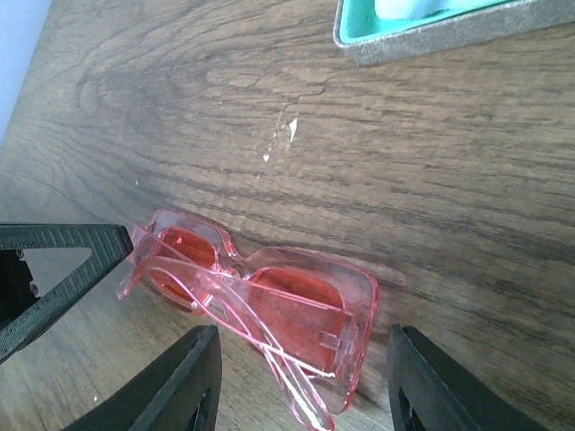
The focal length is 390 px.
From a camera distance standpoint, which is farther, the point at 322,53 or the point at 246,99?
the point at 246,99

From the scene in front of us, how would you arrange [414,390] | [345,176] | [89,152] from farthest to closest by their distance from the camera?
[89,152], [345,176], [414,390]

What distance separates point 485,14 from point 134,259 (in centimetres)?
20.8

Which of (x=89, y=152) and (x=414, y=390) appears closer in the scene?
(x=414, y=390)

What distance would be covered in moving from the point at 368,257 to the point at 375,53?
0.073m

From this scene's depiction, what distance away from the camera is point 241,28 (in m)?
0.214

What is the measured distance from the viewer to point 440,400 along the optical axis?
0.066 m

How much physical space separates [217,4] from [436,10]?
0.155 m

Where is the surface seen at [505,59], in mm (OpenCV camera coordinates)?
(67, -48, 118)

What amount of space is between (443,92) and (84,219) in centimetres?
26.3

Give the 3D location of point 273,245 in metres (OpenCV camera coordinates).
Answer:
(-0.006, 0.012, 0.164)

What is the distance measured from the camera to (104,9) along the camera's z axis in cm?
37.1

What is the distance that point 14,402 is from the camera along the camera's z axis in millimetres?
300

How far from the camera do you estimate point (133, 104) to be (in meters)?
0.281

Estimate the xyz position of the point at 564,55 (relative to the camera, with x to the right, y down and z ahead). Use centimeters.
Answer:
(7.8, -4.5, 10.7)

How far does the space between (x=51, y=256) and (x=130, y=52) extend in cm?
17.8

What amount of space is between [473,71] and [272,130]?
8.8cm

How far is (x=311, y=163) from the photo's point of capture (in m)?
0.160

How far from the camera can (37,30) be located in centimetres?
54.8

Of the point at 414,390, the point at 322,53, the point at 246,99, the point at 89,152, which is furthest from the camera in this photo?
the point at 89,152

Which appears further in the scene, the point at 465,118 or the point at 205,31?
the point at 205,31

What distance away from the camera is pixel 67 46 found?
1.373 ft

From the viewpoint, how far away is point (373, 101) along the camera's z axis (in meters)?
0.147
